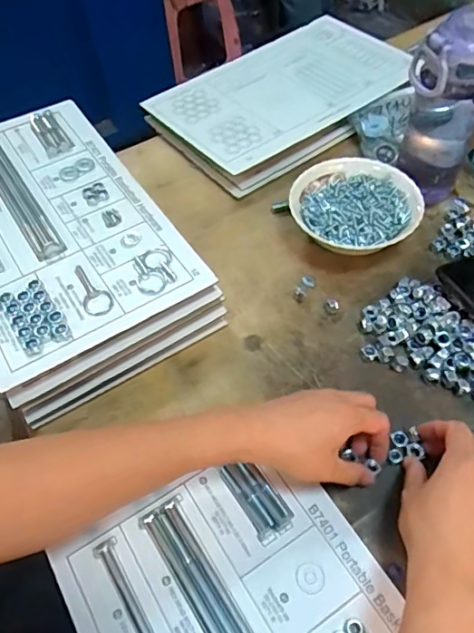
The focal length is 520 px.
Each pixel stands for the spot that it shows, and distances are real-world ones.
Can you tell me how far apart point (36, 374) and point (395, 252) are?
1.374ft

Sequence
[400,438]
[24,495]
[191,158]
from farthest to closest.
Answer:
[191,158] > [400,438] > [24,495]

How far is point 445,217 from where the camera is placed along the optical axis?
645mm

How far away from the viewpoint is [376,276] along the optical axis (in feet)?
1.960

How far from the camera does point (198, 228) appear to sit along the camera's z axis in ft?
2.130

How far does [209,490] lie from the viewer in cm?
46.0

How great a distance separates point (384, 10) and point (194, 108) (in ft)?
7.214

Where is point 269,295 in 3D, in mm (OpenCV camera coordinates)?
(37, -24, 591)

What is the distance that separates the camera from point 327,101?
2.442 ft

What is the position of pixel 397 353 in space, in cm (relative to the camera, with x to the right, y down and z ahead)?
(16.3, 3.7, 53.0)

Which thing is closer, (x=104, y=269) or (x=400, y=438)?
(x=400, y=438)

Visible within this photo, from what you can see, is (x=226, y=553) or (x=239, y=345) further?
(x=239, y=345)

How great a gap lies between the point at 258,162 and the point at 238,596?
1.674 ft

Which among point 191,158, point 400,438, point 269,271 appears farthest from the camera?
point 191,158

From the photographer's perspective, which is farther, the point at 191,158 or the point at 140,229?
the point at 191,158

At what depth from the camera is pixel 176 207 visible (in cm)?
68.8

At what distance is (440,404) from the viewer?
50.4 centimetres

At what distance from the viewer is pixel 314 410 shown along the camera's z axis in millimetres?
424

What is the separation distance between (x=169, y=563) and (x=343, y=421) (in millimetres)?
185

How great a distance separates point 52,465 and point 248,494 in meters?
0.173

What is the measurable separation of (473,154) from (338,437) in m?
0.400

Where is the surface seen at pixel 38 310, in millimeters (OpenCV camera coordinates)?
(-188, -6, 488)

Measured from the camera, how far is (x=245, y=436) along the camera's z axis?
397 millimetres
